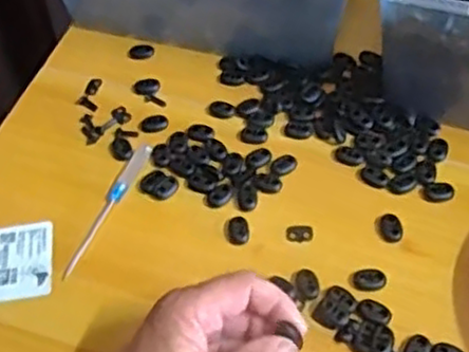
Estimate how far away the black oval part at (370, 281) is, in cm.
49.9
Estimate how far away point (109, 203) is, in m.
0.545
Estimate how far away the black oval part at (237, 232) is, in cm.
53.1
